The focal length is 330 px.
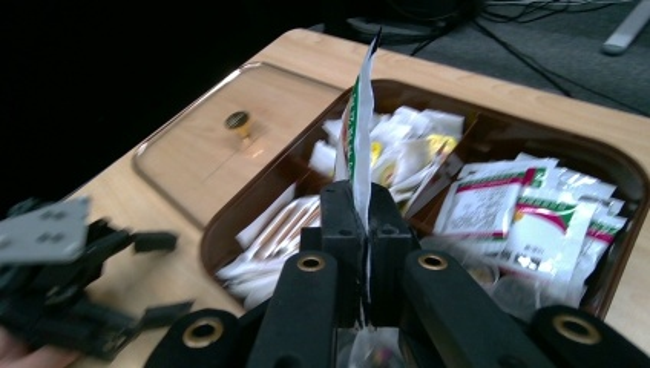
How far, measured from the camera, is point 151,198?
0.401 metres

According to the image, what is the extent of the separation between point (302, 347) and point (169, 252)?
34.1 centimetres

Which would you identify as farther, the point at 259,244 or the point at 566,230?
the point at 259,244

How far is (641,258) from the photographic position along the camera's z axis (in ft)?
0.811

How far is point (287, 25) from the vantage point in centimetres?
115.2

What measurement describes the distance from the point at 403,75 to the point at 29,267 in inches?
16.37

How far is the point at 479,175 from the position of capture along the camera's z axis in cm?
28.8

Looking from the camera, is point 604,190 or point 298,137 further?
point 298,137

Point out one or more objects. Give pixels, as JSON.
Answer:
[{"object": "thin white sachet", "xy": [361, 115]}]

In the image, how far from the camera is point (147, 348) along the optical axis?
0.288 meters

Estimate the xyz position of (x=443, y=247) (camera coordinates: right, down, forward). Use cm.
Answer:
(8.1, 4.3, 22.6)

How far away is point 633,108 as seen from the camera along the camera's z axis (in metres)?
1.051

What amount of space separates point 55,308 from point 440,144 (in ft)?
1.089

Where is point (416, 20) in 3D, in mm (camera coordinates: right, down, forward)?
(434, -771, 1569)

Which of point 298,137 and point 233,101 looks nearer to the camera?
point 298,137

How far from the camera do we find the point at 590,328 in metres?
0.054

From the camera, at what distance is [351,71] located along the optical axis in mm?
461

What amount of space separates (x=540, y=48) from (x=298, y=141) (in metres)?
1.422
